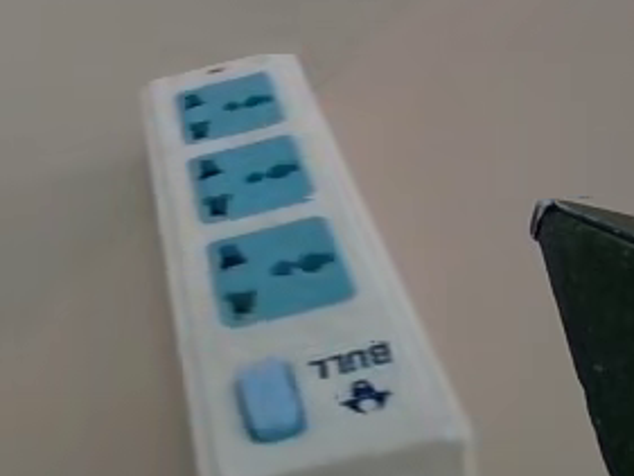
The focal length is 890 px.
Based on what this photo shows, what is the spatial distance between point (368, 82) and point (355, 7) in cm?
6.6

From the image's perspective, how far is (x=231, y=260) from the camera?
23.0 centimetres

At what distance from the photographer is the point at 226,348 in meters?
0.205

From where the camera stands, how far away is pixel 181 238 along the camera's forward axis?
9.32 inches

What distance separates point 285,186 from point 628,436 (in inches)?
6.25

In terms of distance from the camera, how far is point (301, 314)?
0.209 metres

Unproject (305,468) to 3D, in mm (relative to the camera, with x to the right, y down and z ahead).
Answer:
(-3, 45, 181)

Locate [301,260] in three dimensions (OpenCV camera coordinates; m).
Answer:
(-0.004, 0.005, 0.223)

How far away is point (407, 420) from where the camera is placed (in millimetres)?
186

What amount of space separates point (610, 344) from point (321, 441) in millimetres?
97

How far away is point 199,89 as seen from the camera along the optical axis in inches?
11.32

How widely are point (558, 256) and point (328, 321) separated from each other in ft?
0.341

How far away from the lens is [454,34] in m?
0.380

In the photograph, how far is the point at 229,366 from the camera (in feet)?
0.659

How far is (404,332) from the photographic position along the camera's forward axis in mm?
203

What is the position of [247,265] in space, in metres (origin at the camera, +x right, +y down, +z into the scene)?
(-0.018, 0.007, 0.223)
